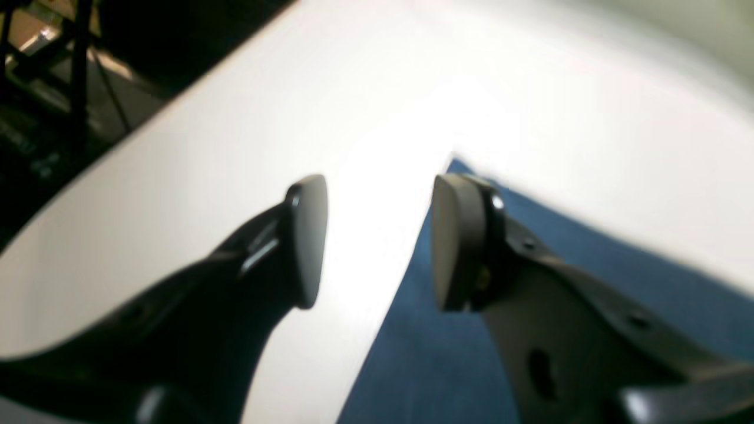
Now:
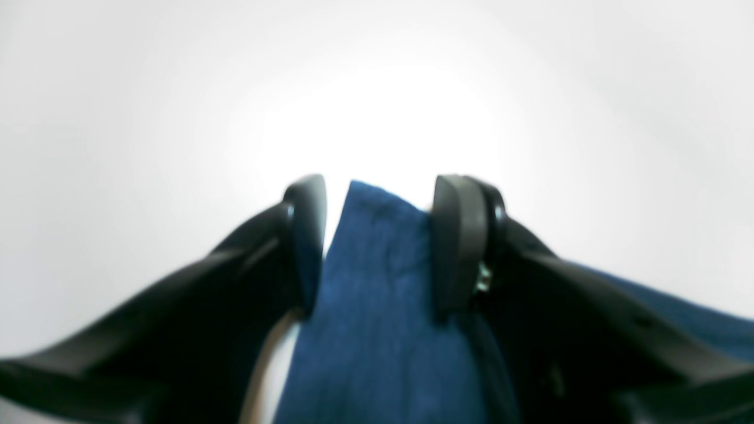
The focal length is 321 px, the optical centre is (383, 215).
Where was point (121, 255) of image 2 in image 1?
[370, 155]
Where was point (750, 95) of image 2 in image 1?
[622, 140]
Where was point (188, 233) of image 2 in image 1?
[394, 152]
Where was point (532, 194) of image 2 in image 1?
[522, 160]
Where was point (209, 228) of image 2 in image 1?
[401, 152]
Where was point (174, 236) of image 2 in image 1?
[389, 152]
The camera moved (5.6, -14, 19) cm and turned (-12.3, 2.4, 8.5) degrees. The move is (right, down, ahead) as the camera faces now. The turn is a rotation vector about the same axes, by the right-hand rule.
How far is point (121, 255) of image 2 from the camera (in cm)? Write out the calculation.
In image 1: (370, 155)
Lens distortion: small
With the camera's turn undone = (370, 155) rotated by (12.3, -2.4, -8.5) degrees = (340, 83)
Parallax in x = 340 − 121 = 219 px
Pixels from centre = 340 − 383 = -43 px
Depth = (focal length × move right − pixels from centre × move ahead) / parallax = (321 × 5.6 − (-43) × 19) / 219 = (1797.6 − (-817)) / 219 = 2614.6 / 219 = 11.9 cm
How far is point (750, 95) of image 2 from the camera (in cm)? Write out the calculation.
In image 1: (622, 140)
Lens distortion: too large to triangulate
Depth ≈ 15.2 cm
